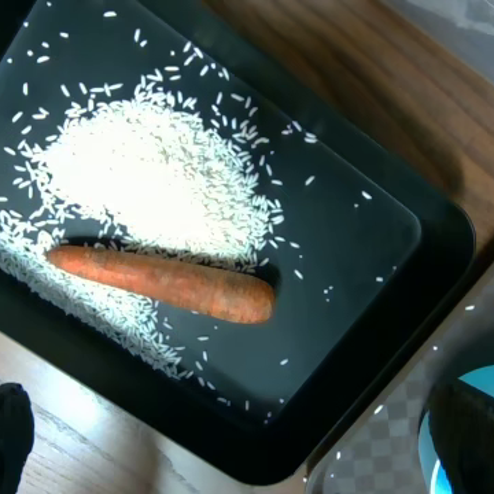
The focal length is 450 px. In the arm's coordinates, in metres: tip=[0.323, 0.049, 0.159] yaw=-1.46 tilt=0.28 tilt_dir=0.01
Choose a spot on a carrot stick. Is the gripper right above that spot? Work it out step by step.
Carrot stick: at (228, 295)
Spot straight below the gripper: (217, 255)
Error right in the picture ≈ 0.006 m
Error up in the picture ≈ -0.019 m
Picture right, in the arm's axes = (cos(yaw), sin(yaw)) = (cos(-1.46), sin(-1.46)) = (0.111, -0.994)
Picture up, in the arm's axes = (-sin(yaw), cos(yaw)) = (0.994, 0.111)
Move = error right × picture right + error up × picture up = 0.006 × (0.111, -0.994) + (-0.019) × (0.994, 0.111) = (-0.018, -0.008) m
Target = tip + move = (0.323, 0.049) + (-0.018, -0.008) = (0.305, 0.041) m
Length of the move = √((-0.018)² + (-0.008)²) = 0.01970 m
Lined up (within 0.02 m)? 0.01970 < 0.02, so yes
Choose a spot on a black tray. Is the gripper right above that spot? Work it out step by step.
Black tray: at (347, 338)
Spot straight below the gripper: (217, 255)
Error right in the picture ≈ 0.079 m
Error up in the picture ≈ -0.051 m
Picture right, in the arm's axes = (cos(yaw), sin(yaw)) = (cos(-1.46), sin(-1.46)) = (0.111, -0.994)
Picture up, in the arm's axes = (-sin(yaw), cos(yaw)) = (0.994, 0.111)
Move = error right × picture right + error up × picture up = 0.079 × (0.111, -0.994) + (-0.051) × (0.994, 0.111) = (-0.042, -0.084) m
Target = tip + move = (0.323, 0.049) + (-0.042, -0.084) = (0.281, -0.035) m
Length of the move = √((-0.042)² + (-0.084)²) = 0.094 m
Lined up (within 0.02 m)? 0.094 ≥ 0.02, so no
